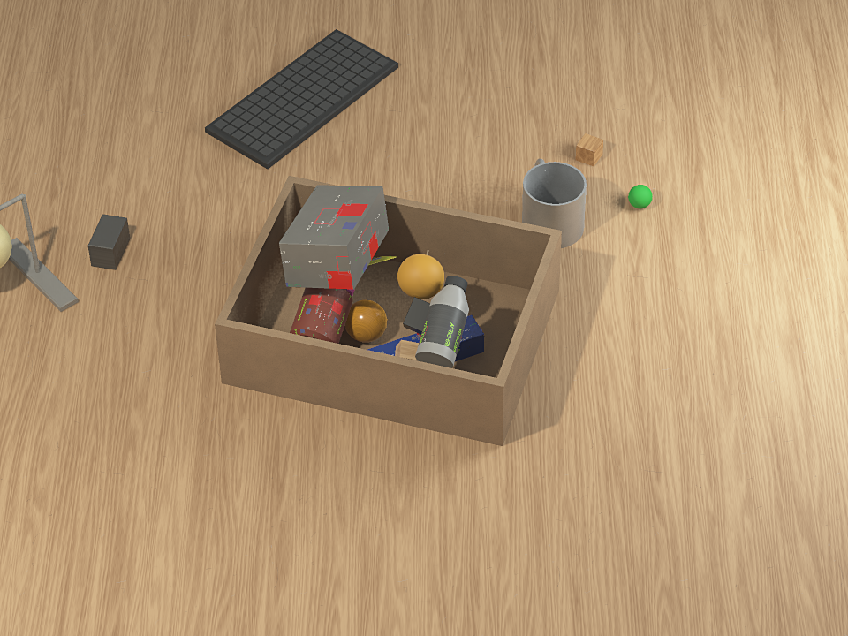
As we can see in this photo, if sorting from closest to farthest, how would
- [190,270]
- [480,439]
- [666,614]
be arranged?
[666,614] < [480,439] < [190,270]

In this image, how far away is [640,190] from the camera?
3331 millimetres

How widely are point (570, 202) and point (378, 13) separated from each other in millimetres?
608

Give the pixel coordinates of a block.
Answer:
(406, 350)

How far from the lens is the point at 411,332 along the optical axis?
10.457 feet

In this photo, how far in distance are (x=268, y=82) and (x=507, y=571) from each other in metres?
1.00

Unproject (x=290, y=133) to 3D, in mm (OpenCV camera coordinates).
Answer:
(-203, -279, 3451)

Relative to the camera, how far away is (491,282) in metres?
3.25

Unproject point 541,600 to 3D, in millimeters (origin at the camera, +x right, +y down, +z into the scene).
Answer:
(148, 356, 2875)

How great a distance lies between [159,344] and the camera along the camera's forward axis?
10.441 ft

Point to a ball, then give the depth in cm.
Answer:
(639, 196), 332.9 cm

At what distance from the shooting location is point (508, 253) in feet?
10.50

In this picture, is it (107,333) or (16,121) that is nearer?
(107,333)

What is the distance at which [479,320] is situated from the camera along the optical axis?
3202 mm

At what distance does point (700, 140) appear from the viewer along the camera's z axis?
345.5 centimetres

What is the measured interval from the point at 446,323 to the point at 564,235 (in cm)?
33.1

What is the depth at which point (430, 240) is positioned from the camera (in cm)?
323.0

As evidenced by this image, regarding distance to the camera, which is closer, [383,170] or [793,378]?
[793,378]

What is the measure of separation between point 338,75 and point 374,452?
75.0 centimetres
